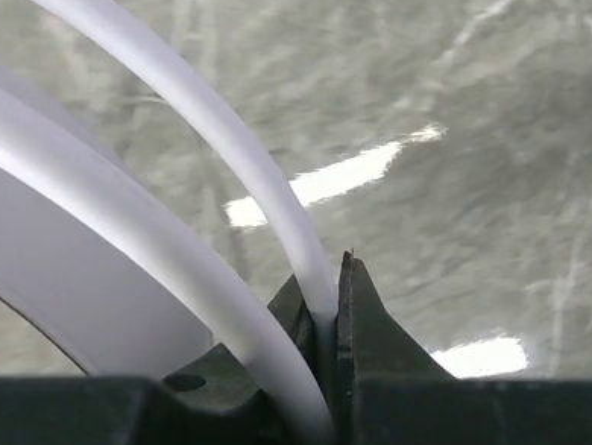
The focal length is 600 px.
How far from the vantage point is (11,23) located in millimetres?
488

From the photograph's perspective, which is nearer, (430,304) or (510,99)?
(510,99)

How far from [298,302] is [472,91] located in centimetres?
23.8

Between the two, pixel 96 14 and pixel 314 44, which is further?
pixel 314 44

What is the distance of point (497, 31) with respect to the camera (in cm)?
30.1

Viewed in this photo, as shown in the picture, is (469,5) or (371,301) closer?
(371,301)

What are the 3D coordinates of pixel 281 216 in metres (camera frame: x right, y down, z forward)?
(-0.002, -0.001, 0.096)

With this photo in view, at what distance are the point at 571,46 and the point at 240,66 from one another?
0.200 metres

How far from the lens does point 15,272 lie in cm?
8.7

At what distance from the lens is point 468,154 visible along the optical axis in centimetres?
31.7

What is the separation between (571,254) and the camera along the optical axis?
0.296 metres

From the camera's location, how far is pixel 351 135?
1.150ft

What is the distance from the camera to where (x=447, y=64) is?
317 millimetres

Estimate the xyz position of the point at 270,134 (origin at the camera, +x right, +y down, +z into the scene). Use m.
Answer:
(-0.015, -0.056, 0.378)

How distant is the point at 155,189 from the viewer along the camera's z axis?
16.97 inches

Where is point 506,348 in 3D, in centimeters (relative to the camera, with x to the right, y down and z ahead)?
(11.5, 6.9, 31.9)

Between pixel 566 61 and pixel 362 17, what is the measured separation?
118 millimetres

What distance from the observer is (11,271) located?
0.086 m

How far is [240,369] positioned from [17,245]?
3.5 cm

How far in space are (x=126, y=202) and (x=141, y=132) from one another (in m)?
0.384

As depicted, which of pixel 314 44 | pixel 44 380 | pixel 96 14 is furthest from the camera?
pixel 314 44

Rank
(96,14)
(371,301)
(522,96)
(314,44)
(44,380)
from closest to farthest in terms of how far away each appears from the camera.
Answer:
(44,380) < (96,14) < (371,301) < (522,96) < (314,44)

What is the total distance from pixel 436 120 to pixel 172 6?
202 mm
